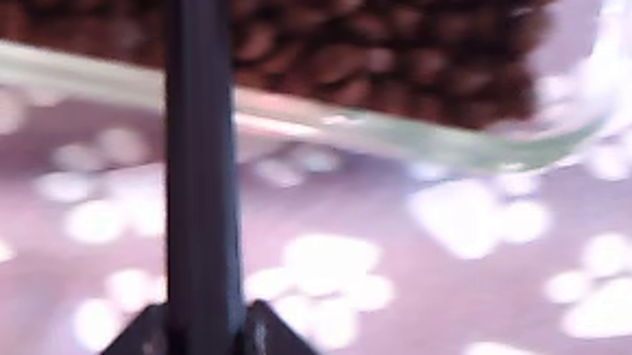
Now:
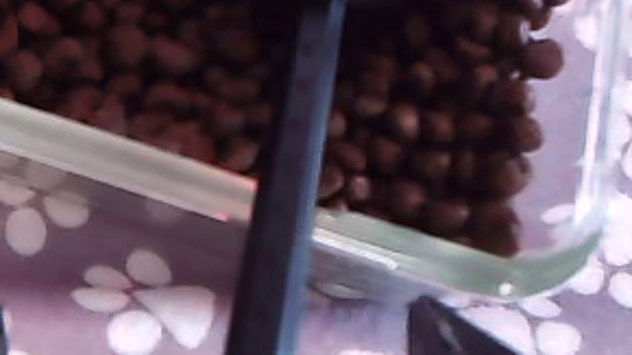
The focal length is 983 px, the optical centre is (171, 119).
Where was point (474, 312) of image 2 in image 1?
[441, 194]
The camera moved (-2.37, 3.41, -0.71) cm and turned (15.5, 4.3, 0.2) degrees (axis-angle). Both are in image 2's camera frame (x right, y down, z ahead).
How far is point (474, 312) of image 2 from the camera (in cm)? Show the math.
Same point in image 1: (441, 194)
Lens distortion: small
With the camera's turn undone = (441, 194) rotated by (-15.5, -4.3, -0.2) degrees = (377, 469)
Disparity in y = 469 - 312 = 157 px
Pixels from centre = 469 - 119 = 350 px
Depth = (focal length × move down - pixels from centre × move ahead) / disparity = (983 × 3.41 - 350 × (-0.71)) / 157 = (3352.03 - (-248.5)) / 157 = 3600.53 / 157 = 22.9 cm
